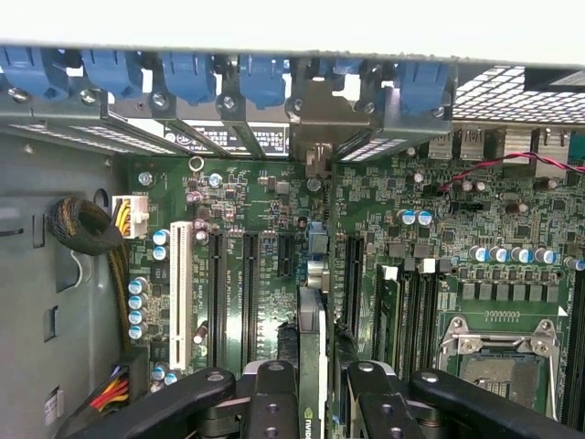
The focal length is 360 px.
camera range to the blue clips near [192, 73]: 9.0 cm
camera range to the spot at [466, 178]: 21.1 cm
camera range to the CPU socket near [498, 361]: 22.2 cm
